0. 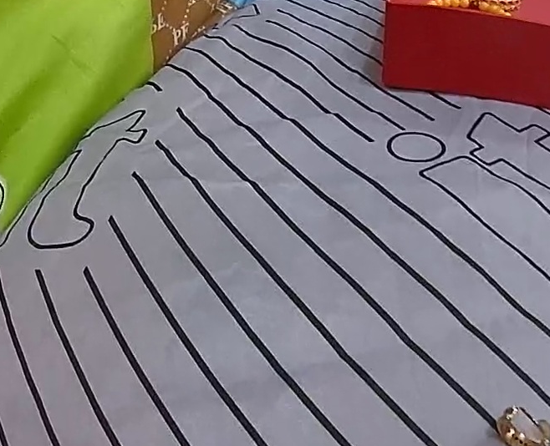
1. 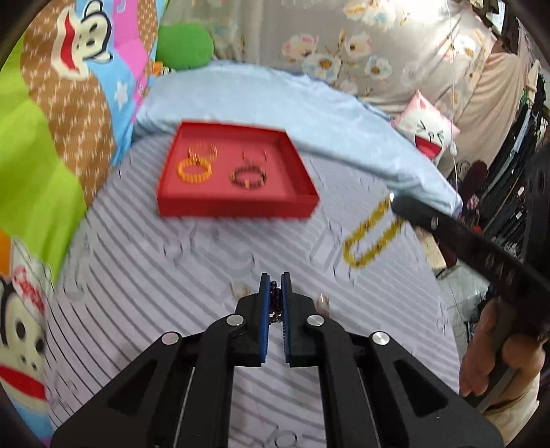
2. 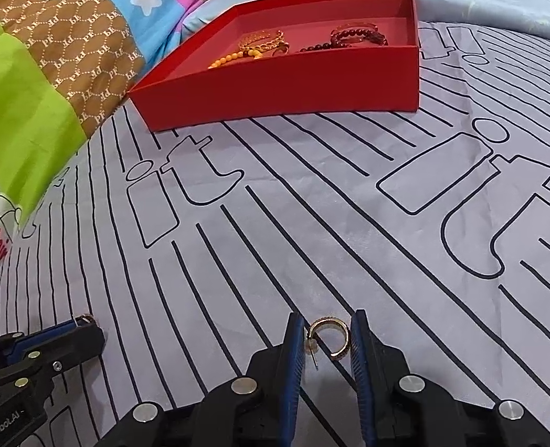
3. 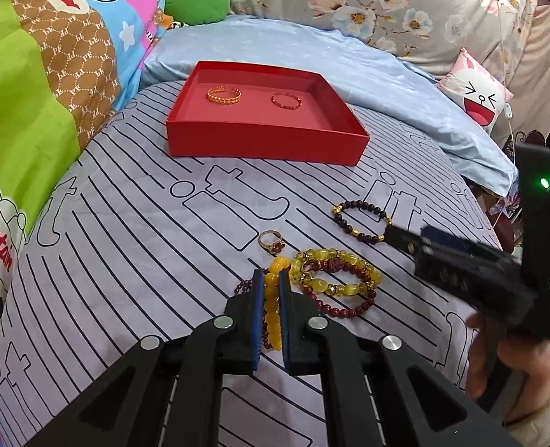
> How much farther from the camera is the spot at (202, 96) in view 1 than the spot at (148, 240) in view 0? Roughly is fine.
12 inches
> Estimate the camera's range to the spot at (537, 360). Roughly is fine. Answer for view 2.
4 inches
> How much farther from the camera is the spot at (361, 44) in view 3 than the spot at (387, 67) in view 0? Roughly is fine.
24 inches
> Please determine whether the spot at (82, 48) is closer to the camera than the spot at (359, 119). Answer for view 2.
no
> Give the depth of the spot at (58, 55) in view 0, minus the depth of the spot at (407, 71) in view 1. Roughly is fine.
-23 inches
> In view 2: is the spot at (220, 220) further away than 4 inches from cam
yes
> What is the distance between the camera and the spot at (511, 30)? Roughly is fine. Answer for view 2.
10 inches
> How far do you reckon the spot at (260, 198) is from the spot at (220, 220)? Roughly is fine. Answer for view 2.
1 inch
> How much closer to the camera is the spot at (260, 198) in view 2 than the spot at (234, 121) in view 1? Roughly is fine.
11 inches
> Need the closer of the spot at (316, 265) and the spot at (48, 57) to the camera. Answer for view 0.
the spot at (316, 265)
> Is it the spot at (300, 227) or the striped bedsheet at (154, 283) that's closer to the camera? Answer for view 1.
the striped bedsheet at (154, 283)
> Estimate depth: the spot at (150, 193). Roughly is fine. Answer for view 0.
9 inches
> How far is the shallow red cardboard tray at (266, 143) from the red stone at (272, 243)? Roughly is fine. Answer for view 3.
5 inches
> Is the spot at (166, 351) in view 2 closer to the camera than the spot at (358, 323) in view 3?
yes
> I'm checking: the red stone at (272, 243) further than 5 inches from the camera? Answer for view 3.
yes
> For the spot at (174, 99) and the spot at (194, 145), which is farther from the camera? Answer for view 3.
the spot at (174, 99)
